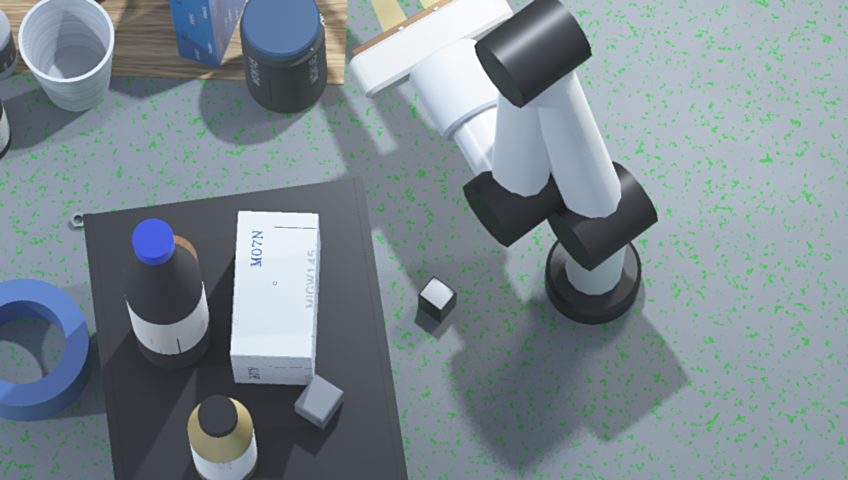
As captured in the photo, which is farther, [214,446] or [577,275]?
[577,275]

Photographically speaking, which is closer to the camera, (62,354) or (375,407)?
(375,407)

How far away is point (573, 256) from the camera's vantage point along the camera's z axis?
2910 mm

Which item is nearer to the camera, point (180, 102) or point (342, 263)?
point (342, 263)

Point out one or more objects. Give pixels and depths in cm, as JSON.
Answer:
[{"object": "box", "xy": [275, 298], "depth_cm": 268.7}, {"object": "block", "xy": [319, 401], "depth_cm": 271.3}]

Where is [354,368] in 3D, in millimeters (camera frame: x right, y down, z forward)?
(-55, 102, 2746)

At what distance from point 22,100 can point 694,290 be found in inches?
24.66

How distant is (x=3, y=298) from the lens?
3.001 meters

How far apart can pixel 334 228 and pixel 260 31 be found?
10.69 inches

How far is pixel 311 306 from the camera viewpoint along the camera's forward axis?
2.685 metres

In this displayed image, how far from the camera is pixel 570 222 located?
2.860 meters

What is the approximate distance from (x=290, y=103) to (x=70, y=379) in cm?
32.1

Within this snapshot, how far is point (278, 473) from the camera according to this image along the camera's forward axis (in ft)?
8.916

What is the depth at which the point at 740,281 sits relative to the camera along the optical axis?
10.032 ft

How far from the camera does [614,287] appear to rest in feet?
9.904

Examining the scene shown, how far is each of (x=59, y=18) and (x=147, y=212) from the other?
13.38 inches

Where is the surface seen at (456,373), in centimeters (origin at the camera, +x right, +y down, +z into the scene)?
(2.8, 11.7, 302.9)

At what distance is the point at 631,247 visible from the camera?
3031 mm
